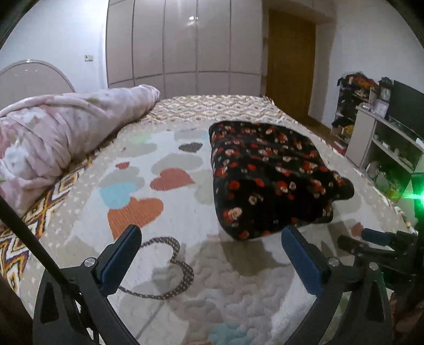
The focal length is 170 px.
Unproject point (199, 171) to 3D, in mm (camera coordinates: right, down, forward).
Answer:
(-31, -3, 398)

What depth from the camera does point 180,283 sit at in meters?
0.18

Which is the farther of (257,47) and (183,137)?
(257,47)

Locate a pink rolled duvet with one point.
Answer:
(51, 132)

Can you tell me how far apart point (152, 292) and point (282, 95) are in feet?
10.73

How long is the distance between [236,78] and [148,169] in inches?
80.90

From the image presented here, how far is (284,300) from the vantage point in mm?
151

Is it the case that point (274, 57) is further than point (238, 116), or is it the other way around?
point (274, 57)

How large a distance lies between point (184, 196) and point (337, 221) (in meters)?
0.32

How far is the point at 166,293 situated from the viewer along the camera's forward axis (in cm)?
16.3

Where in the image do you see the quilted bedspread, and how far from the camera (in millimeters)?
[165,148], 506 millimeters

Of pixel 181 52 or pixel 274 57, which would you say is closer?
pixel 181 52

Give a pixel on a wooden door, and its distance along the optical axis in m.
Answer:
(291, 61), 2.276 m

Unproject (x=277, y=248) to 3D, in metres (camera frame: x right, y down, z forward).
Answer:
(0.100, 0.115, 0.218)

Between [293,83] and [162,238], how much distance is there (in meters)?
3.31

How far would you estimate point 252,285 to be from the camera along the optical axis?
0.17m

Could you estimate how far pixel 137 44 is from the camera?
5.095 feet

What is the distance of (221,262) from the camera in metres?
0.21

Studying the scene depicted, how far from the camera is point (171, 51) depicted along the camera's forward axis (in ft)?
5.55

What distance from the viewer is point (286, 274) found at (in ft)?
0.59

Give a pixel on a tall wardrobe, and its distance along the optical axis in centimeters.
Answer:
(183,37), 158.7 centimeters
